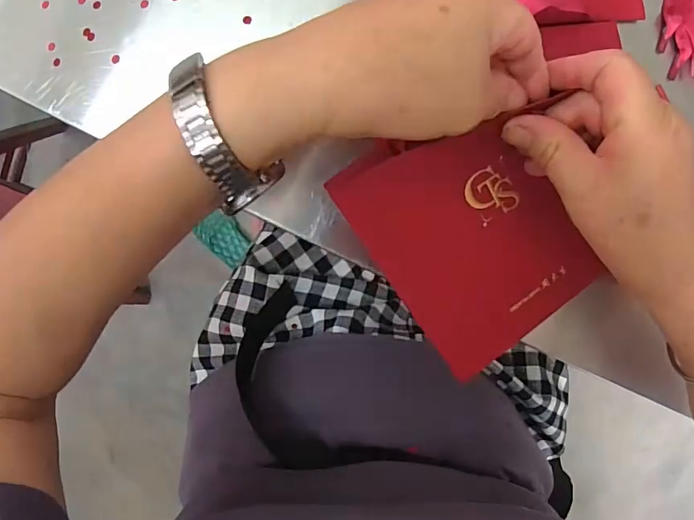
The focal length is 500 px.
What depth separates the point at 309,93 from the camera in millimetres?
150

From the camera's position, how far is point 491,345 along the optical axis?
0.893 feet

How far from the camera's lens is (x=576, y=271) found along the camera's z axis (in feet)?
0.890

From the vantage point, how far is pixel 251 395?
13.23 inches

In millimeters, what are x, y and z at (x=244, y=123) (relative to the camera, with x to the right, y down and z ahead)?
(-34, -43, 153)

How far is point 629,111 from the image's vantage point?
0.168 meters

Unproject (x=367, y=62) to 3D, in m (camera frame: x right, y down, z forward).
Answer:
(0.005, -0.062, 0.148)

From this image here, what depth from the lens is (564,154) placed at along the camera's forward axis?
0.199 meters

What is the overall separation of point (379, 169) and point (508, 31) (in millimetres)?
91

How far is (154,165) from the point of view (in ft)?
0.489

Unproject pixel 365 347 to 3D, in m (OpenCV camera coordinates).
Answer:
(0.014, 0.065, 0.365)

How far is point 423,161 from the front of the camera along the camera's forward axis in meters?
0.235

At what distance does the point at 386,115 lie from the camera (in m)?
0.160
